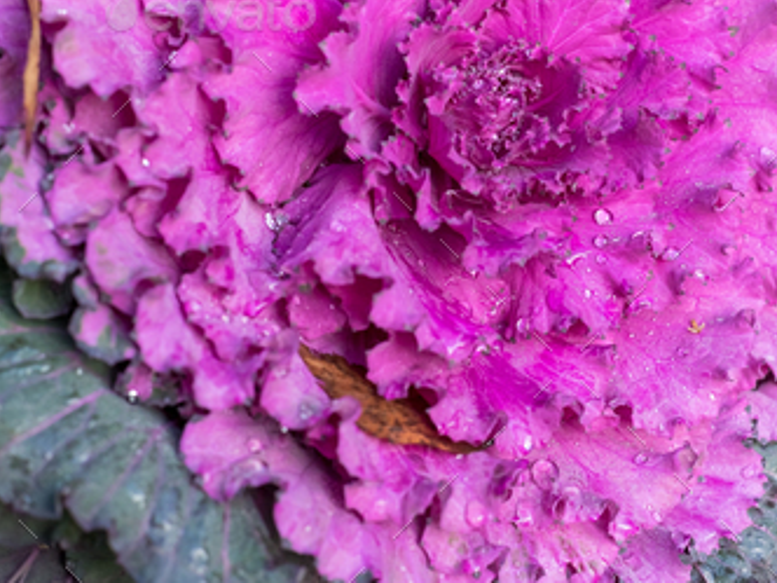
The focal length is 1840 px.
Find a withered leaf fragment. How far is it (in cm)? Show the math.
Location: (377, 406)
Opposite edges: (300, 354), (480, 450)
Span in the image = sqrt((480 - 300)^2 + (450 - 354)^2) = 204 px
Real span ≈ 4.9 cm
Depth = focal length * real span / span in the image = 1840 * 4.9 / 204 = 44.2 cm
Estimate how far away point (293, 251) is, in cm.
43.0
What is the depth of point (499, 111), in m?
0.445
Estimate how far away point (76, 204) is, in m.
0.414
